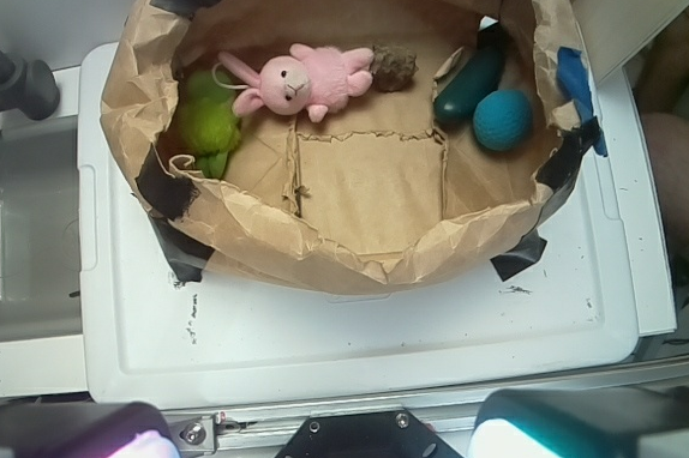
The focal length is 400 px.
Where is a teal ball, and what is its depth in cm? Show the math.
Location: (503, 119)
Opposite edges: (502, 90), (502, 150)
Apparent span = 150 − 90 = 60 px
Real span ≈ 4.0 cm
Depth = focal length × real span / apparent span = 400 × 4.0 / 60 = 26.7 cm
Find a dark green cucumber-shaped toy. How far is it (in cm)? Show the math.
Location: (477, 80)
Opposite edges: (457, 74), (483, 97)
Apparent span = √((483 − 457)² + (97 − 74)²) = 35 px
Real span ≈ 2.5 cm
Depth = focal length × real span / apparent span = 400 × 2.5 / 35 = 28.6 cm
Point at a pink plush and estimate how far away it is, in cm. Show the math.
Location: (316, 78)
Opposite edges: (240, 78), (368, 86)
Apparent span = √((368 − 240)² + (86 − 78)²) = 128 px
Real span ≈ 9.0 cm
Depth = focal length × real span / apparent span = 400 × 9.0 / 128 = 28.1 cm
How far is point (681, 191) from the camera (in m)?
0.423
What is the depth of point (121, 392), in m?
0.285
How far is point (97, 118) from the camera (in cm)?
30.7
